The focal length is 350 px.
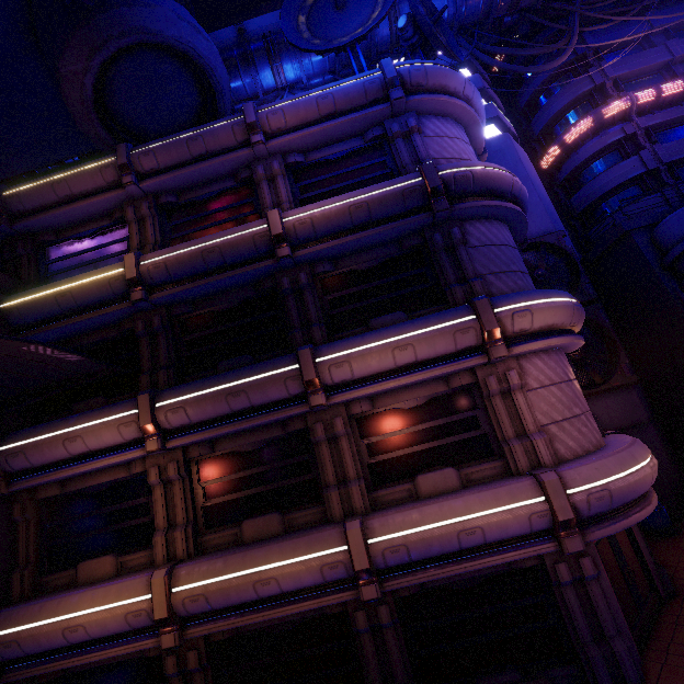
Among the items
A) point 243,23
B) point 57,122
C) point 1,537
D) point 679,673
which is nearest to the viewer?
point 679,673

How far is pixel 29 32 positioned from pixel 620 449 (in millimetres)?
24184

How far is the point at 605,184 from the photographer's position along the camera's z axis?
24129 mm

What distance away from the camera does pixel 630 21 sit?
25747 mm

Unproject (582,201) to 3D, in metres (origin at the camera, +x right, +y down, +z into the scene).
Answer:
(17.49, -10.21, 25.53)

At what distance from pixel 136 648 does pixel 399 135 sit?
16.9 metres

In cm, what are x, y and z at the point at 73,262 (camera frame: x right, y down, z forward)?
(-1013, -299, 1332)

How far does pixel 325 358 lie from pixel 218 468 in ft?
15.6

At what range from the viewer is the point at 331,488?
9.52m

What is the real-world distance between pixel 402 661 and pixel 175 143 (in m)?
17.0

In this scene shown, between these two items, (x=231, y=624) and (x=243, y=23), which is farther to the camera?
(x=243, y=23)

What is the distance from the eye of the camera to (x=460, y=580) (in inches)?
351

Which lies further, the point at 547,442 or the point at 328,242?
the point at 328,242

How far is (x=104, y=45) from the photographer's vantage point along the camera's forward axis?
11001 mm

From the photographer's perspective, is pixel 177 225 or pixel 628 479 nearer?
pixel 628 479

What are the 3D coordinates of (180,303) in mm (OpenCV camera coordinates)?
(-5479, -1310, 11923)

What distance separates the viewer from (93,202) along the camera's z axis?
12832mm

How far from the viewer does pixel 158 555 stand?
31.4 feet

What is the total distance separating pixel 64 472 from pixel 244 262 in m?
8.14

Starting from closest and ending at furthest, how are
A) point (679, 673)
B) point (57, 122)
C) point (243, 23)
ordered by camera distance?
1. point (679, 673)
2. point (57, 122)
3. point (243, 23)

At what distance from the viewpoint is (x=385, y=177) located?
12.5 meters

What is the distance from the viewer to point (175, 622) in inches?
336

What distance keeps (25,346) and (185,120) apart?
11825 millimetres
